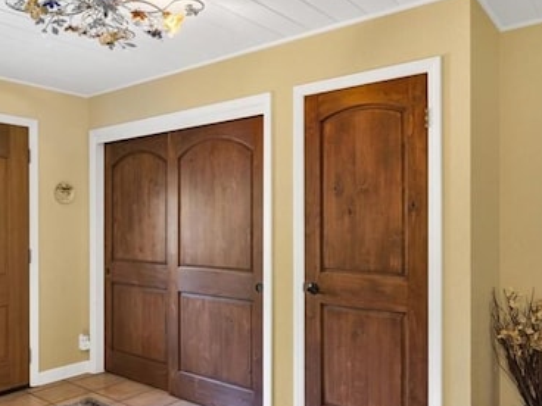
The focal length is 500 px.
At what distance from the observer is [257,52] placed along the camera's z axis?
10.8 ft

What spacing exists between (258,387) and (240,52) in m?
2.22

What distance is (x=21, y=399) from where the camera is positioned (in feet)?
11.7

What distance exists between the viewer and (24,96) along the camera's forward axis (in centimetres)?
394

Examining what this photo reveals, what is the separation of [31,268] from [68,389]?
3.39 ft

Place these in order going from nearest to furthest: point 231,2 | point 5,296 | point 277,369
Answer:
point 231,2 < point 277,369 < point 5,296

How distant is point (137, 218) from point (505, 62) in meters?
2.81

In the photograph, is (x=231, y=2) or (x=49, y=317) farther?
(x=49, y=317)

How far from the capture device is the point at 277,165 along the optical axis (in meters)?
3.15

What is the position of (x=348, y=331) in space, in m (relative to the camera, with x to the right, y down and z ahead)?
(0.44, 0.74, 2.82)

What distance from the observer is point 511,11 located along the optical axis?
2.81 m

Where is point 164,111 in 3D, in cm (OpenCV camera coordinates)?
(-82, -69, 379)

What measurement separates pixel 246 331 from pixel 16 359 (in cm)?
196

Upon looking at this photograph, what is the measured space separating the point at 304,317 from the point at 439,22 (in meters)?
1.73

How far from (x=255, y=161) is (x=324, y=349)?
1.29 m

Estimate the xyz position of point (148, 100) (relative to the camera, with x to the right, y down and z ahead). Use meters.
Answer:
(-0.97, -0.80, 3.92)

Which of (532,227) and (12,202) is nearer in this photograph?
(532,227)

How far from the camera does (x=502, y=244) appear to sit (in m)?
2.96

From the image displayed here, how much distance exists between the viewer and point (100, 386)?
3893 millimetres

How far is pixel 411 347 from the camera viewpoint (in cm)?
261

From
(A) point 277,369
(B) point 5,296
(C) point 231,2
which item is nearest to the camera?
(C) point 231,2

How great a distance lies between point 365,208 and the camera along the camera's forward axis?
2798 mm
